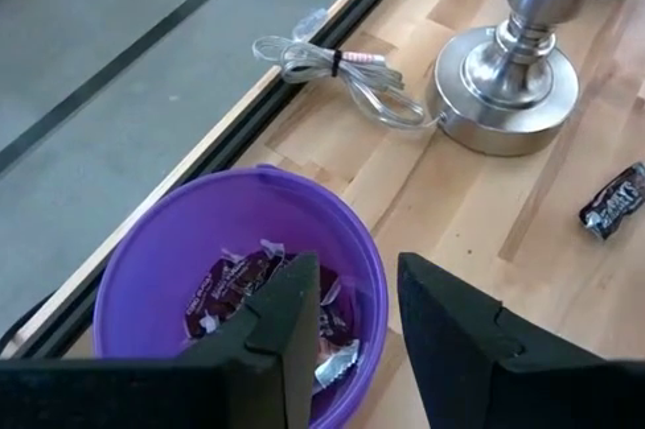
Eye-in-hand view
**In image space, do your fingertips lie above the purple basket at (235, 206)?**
No.

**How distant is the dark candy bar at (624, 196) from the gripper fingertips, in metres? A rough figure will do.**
Something like 0.33 metres.

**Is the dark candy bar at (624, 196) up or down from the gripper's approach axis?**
The gripper should go down.

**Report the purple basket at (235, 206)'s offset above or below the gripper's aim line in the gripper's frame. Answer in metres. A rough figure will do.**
The gripper should go 0.04 metres down.

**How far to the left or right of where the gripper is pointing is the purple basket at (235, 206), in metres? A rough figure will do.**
It's 0.06 metres left.

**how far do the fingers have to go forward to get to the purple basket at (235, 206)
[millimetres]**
152 millimetres forward.

